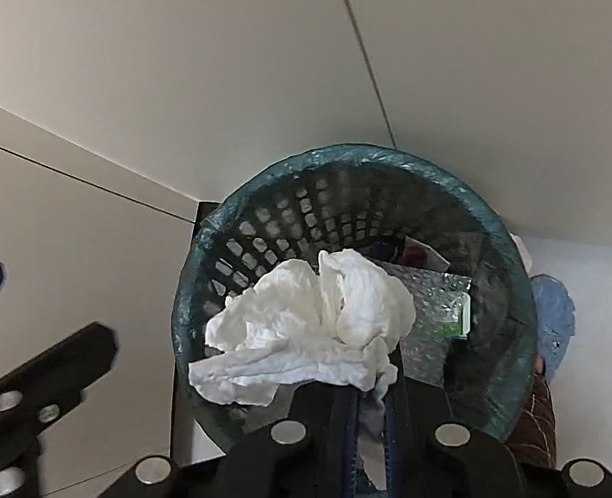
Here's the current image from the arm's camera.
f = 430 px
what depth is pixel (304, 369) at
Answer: The camera is 10.3 centimetres from pixel (304, 369).
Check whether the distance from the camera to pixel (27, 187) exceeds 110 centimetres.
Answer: nope
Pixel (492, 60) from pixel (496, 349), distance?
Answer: The distance is about 20.2 centimetres.
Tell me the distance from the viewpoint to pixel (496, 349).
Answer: 28.8 centimetres, roughly.
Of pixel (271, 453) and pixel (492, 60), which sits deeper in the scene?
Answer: Pixel (492, 60), I'd say.
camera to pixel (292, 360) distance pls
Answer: That's 10.5 centimetres.
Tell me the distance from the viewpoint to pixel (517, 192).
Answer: I'd say 41.7 centimetres.
